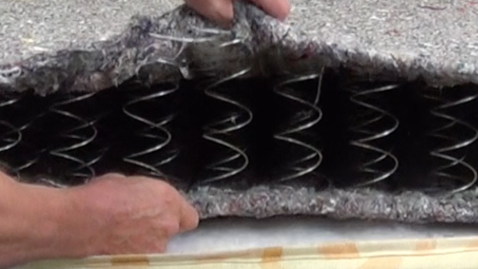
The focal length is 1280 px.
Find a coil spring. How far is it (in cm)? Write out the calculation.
Location: (227, 133)
Opposite edges: (224, 179), (231, 75)
Apparent span = √((231 − 224)² + (179 − 75)²) = 104 px
Actual span ≈ 13.7 cm
Depth = focal length × actual span ÷ apparent span = 1280 × 13.7 ÷ 104 = 168.6 cm
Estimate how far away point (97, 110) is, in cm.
172.0
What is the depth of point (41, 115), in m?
1.699
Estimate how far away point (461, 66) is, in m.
1.580
